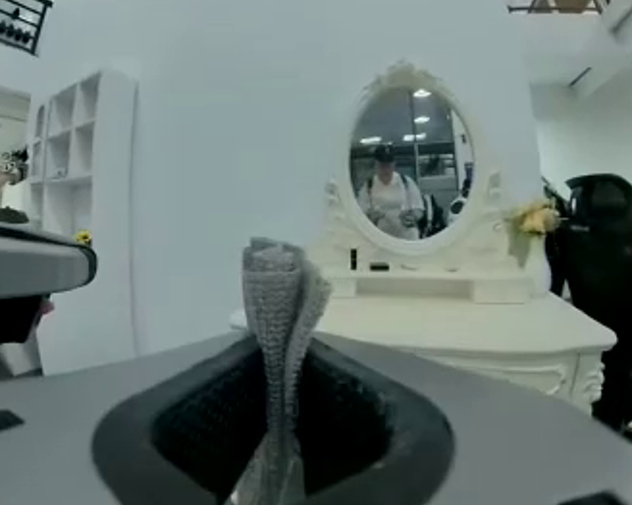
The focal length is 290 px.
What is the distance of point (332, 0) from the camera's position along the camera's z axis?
99.5 centimetres

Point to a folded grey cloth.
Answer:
(280, 345)

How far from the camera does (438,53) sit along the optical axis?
912 millimetres

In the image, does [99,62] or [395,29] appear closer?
[395,29]

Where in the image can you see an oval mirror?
[417,159]

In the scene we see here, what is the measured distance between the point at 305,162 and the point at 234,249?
51.4 centimetres

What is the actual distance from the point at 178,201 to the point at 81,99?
949 mm

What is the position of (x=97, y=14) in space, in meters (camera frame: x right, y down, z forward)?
(-1.764, -1.828, 1.448)

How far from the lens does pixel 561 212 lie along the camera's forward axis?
0.844 m

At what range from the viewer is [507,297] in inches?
33.13

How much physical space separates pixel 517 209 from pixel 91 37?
9.589 feet

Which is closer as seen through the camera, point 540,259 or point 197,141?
point 540,259

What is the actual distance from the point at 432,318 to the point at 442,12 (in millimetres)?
1144

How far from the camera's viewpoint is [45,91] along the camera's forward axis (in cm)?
171.9

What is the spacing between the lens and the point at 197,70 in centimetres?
124.1

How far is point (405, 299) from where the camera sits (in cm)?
97.7

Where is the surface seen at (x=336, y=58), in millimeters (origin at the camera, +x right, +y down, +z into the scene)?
(98, -793, 1032)

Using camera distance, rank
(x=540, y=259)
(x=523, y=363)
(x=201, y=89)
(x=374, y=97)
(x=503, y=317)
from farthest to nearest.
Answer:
(x=201, y=89), (x=374, y=97), (x=540, y=259), (x=503, y=317), (x=523, y=363)

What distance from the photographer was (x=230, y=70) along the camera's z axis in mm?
1185
